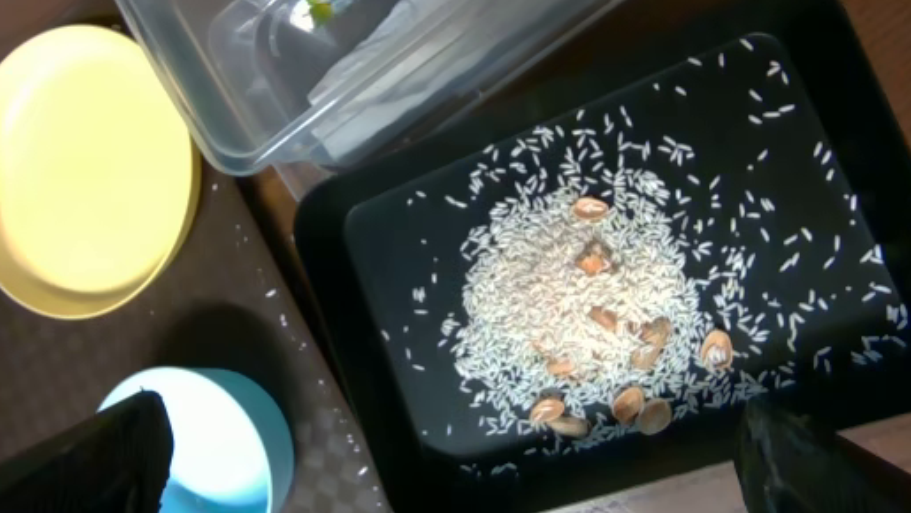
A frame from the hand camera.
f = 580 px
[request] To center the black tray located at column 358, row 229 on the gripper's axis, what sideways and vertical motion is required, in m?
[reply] Move 0.052 meters left and 0.062 meters down.
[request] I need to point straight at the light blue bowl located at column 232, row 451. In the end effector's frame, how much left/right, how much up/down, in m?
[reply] Go 0.131 meters left and 0.193 meters down.
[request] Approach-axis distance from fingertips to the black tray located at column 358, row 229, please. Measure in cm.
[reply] Still 22.8 centimeters.
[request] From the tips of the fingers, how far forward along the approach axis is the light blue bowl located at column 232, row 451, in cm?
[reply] About 18.8 centimeters along the axis.
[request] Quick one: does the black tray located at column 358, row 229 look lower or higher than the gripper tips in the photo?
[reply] In the photo, the black tray located at column 358, row 229 appears higher than the gripper tips.
